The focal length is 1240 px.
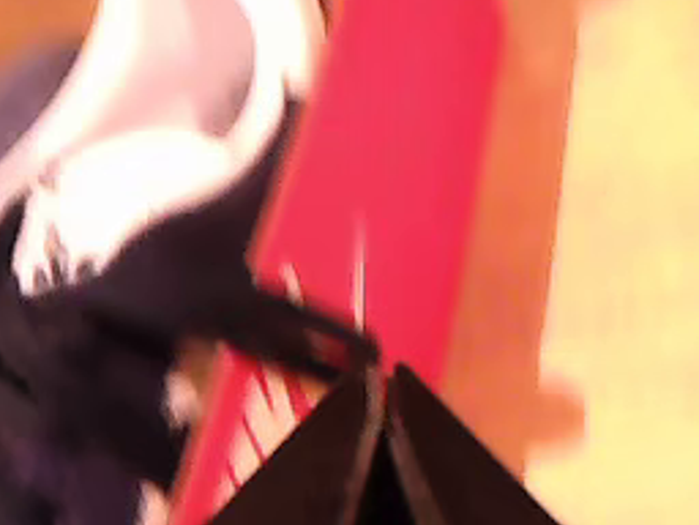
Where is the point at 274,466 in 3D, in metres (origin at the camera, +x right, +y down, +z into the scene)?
(-0.006, 0.017, 0.106)

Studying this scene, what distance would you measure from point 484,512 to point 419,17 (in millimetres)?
194

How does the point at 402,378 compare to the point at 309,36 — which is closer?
the point at 402,378

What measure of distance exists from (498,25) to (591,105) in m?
0.033

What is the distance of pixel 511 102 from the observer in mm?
344

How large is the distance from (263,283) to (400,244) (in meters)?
0.065

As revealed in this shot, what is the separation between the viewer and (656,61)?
329 millimetres

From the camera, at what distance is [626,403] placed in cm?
27.1

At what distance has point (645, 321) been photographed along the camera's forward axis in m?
0.281

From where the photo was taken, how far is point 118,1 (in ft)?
0.822

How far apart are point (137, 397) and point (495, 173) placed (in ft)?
0.492

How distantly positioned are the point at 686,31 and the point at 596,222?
6.6 cm

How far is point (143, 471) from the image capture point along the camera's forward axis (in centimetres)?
20.9

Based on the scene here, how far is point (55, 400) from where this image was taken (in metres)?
0.208

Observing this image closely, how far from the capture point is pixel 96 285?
204 millimetres

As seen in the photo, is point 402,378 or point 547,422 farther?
point 547,422

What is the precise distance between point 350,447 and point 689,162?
8.40 inches

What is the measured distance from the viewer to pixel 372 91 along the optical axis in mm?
257

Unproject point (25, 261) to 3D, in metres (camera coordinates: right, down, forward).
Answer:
(-0.056, 0.000, 0.219)

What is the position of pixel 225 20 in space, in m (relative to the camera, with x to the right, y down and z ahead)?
(-0.026, -0.050, 0.251)
